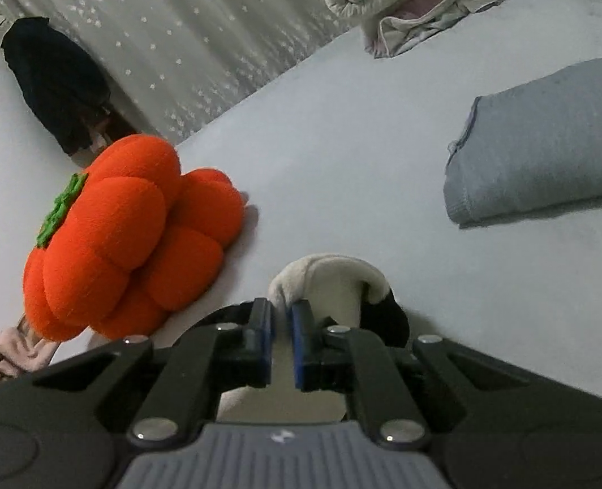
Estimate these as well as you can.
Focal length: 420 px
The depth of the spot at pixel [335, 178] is 62.4cm.
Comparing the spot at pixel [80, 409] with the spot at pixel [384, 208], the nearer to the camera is the spot at pixel [80, 409].
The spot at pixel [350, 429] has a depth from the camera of 6.7cm.
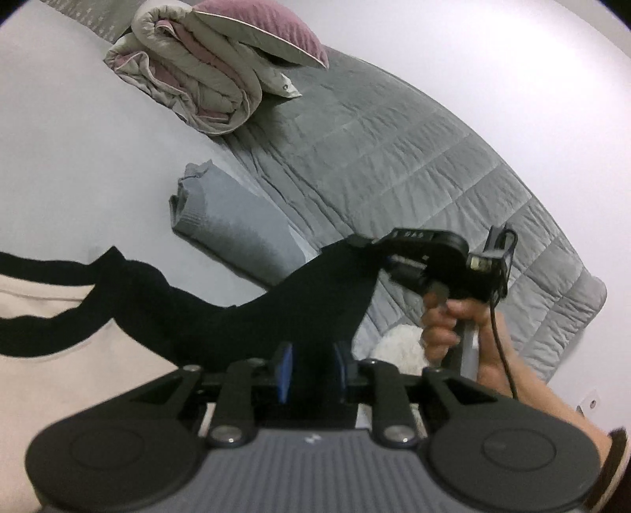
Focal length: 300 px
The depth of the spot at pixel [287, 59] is 68.0cm.
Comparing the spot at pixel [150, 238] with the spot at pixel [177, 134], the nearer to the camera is the spot at pixel [150, 238].
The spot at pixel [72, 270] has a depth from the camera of 13.0cm.
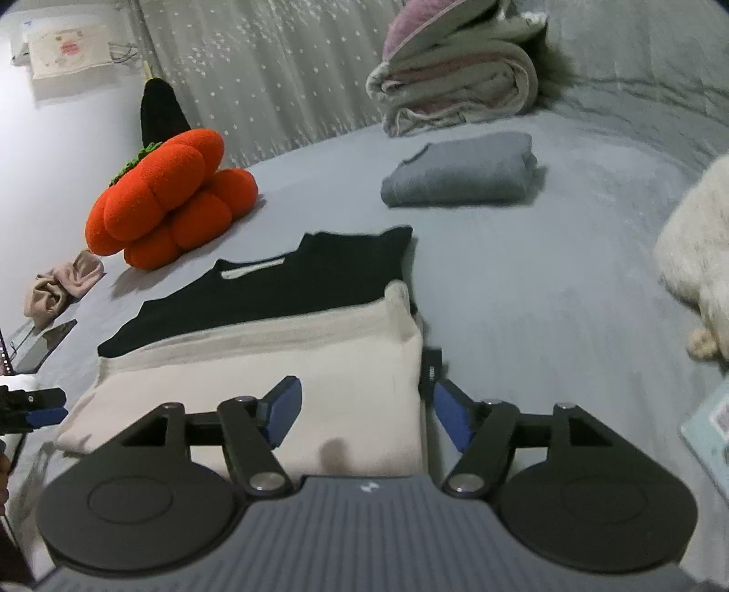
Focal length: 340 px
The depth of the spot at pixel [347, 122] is 221.9cm.
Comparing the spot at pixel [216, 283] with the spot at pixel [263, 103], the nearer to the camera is the spot at pixel [216, 283].
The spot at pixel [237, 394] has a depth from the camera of 23.3cm.
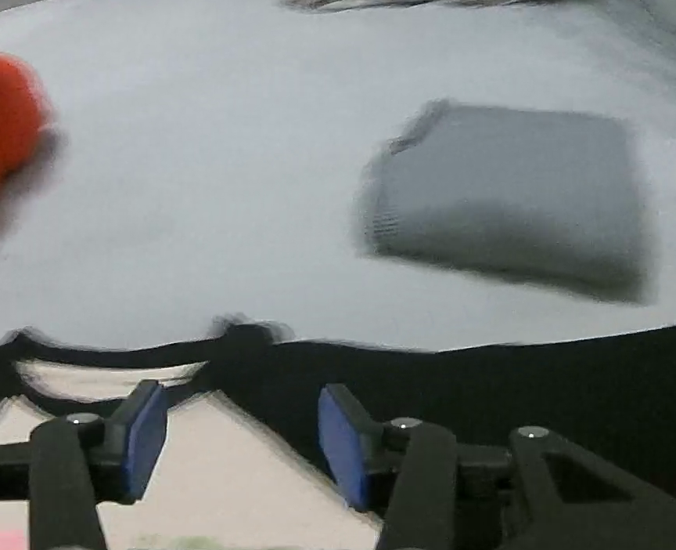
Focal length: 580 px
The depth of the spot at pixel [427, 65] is 63.5cm.
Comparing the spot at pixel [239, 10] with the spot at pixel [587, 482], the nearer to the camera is the spot at pixel [587, 482].
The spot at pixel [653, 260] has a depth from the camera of 36.2cm.
